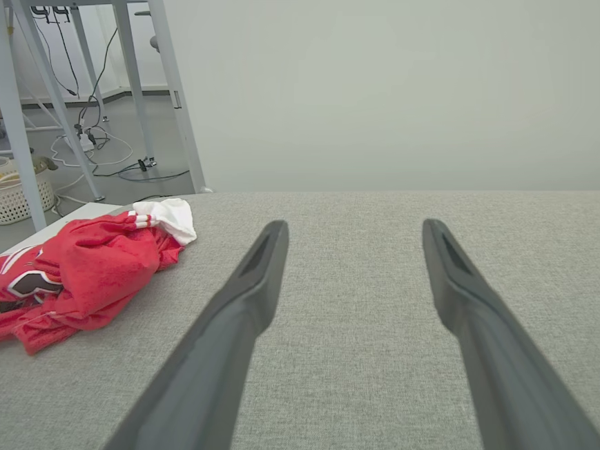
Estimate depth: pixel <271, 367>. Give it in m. 0.241 m.
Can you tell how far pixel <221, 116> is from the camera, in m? 0.689 m.
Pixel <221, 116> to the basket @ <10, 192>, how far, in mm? 945 mm.
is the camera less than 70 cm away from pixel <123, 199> No.
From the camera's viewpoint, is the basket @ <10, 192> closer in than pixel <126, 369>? No.
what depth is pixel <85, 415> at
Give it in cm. 23.1 cm.
